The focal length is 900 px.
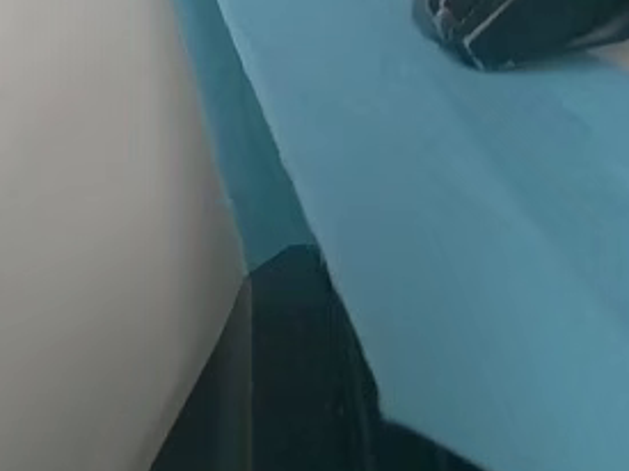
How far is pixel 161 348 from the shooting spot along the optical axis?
3.60 inches

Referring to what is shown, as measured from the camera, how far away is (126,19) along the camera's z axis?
0.356 feet

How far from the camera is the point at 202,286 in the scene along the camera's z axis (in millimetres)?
94

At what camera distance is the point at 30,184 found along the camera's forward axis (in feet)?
0.327

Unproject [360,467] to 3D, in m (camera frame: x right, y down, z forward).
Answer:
(0.003, 0.015, 0.060)

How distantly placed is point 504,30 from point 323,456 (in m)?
0.057

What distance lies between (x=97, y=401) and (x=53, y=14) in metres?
0.049

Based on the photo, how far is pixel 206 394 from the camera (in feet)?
0.229

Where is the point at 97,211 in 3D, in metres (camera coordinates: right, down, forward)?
(-0.024, -0.003, 0.098)

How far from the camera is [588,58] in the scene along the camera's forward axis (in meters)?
0.111

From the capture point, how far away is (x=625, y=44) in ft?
0.371

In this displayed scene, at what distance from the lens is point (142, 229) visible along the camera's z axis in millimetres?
97

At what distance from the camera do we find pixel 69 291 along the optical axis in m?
0.094

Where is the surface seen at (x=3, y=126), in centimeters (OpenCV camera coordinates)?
(-3.6, -1.3, 10.3)
